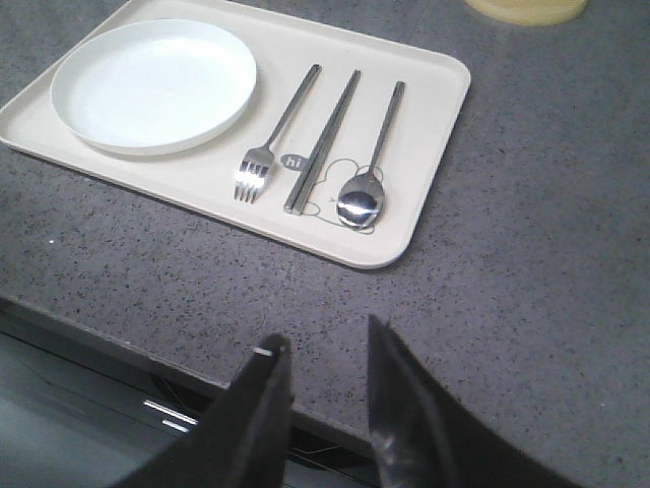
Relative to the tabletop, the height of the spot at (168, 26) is 1.9 cm.
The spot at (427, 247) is 0.0 cm above the tabletop.
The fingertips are 20.1 cm off the tabletop.
